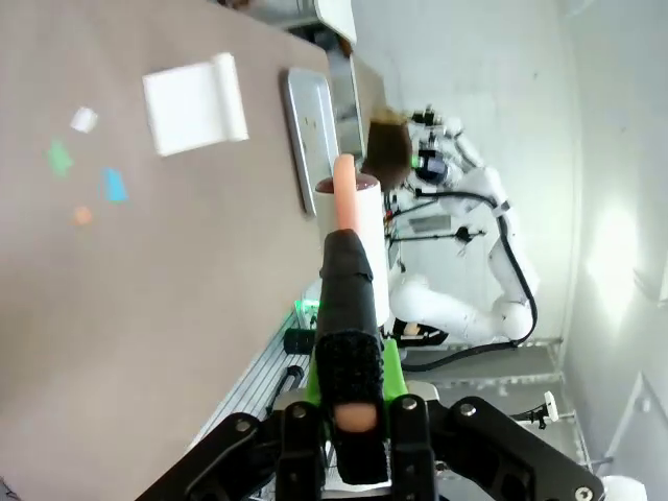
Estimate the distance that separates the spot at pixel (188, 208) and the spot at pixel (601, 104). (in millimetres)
3489 mm or so.
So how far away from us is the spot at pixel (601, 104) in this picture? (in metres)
Depth: 2.517 m.
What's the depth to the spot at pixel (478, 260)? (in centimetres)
Maybe 357.7 cm.
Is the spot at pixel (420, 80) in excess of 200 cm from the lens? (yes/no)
yes
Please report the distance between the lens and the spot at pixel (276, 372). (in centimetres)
99.1 cm from the camera.
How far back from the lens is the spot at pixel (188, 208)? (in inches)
The camera is 18.5 in from the spot at pixel (188, 208).
